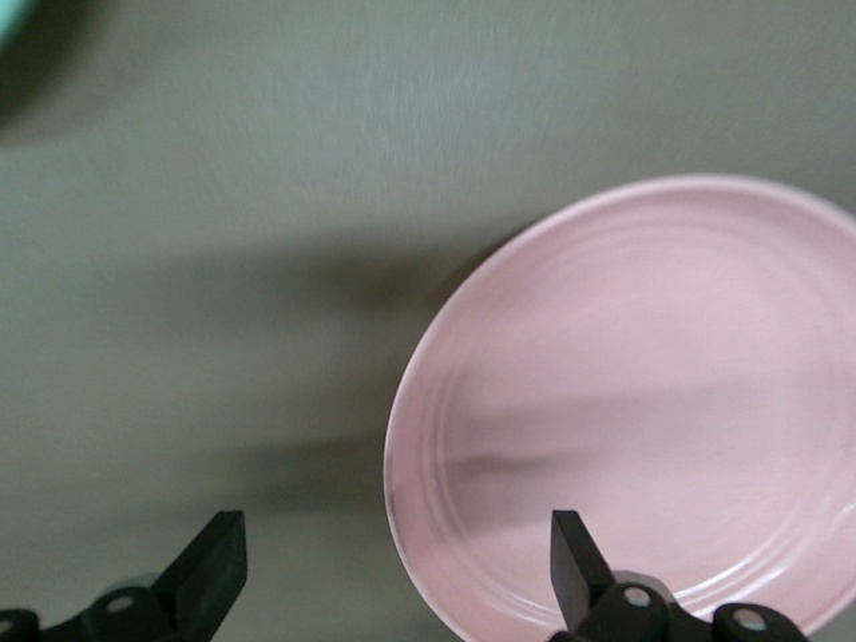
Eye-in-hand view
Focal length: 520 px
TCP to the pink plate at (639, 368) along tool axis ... 3.2 centimeters
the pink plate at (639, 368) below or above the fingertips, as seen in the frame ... above
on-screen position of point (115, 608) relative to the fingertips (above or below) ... below
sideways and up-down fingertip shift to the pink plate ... right 8.7 centimeters; up 4.4 centimeters
